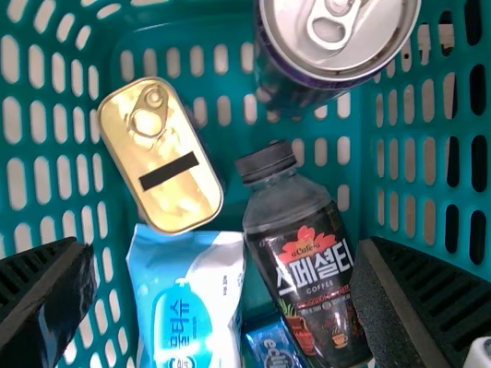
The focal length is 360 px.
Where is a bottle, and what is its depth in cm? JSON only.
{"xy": [294, 228], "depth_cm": 22.5}
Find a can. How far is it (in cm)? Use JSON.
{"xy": [150, 137], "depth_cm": 23.4}
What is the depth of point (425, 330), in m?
0.08
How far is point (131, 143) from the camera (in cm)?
23.5
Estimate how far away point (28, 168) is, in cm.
19.1
